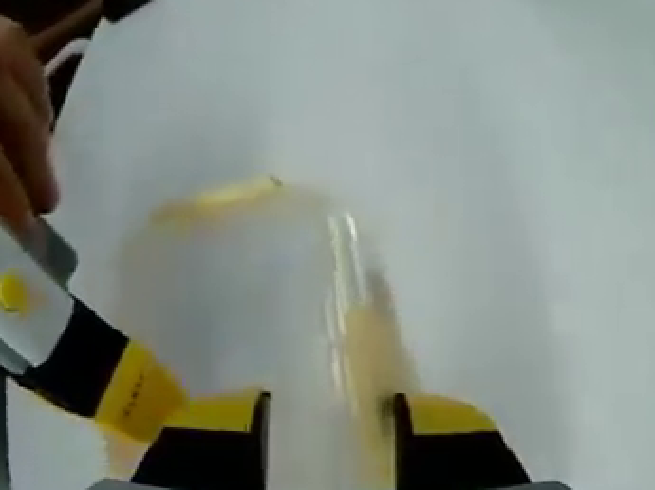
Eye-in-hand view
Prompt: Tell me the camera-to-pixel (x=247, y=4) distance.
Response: 33.2 cm.

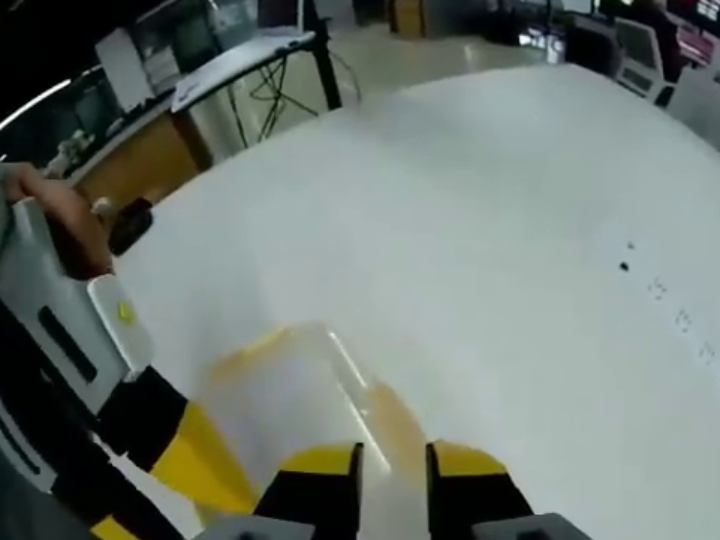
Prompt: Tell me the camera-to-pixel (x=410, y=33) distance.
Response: 362.7 cm.

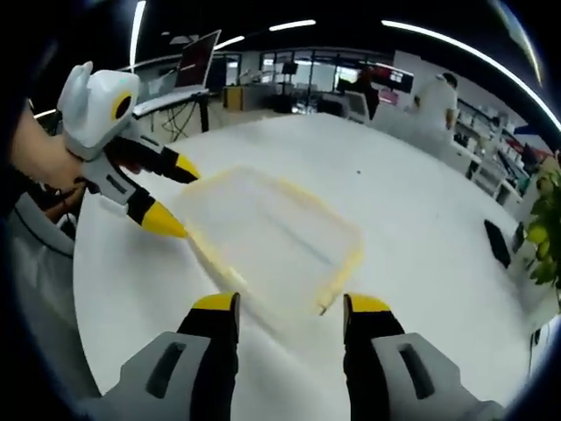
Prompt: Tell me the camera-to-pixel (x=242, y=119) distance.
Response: 349.1 cm.

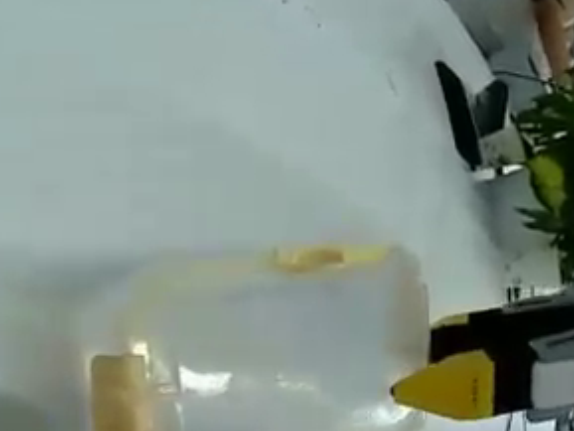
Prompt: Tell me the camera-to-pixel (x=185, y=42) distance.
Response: 24.1 cm.

